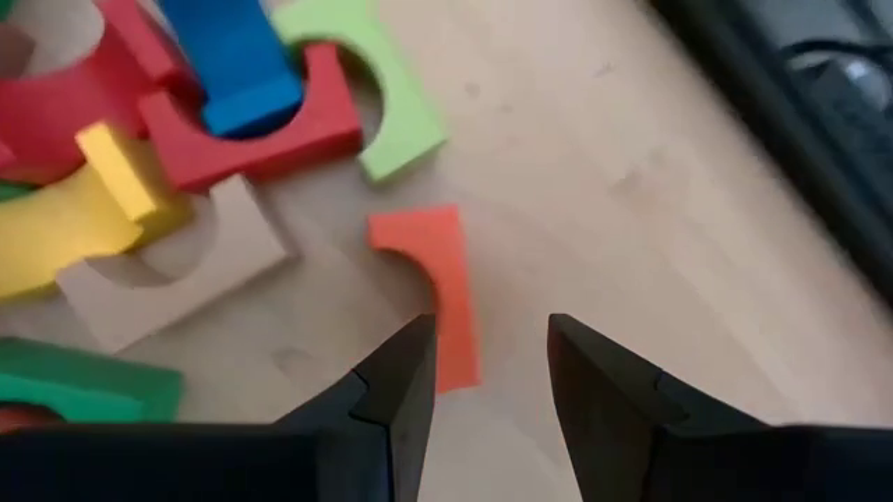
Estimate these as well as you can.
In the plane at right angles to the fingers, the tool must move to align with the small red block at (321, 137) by 50 millimeters to the left and 40 millimeters up.
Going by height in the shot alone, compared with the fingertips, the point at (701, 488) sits lower.
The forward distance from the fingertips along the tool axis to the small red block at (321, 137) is 47 millimeters.
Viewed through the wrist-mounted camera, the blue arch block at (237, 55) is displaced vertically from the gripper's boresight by 64 millimeters up.
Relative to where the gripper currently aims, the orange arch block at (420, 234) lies 20 millimeters to the left and 10 millimeters up.
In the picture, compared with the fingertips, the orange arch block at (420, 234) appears higher.
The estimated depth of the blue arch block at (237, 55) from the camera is 138 millimeters.
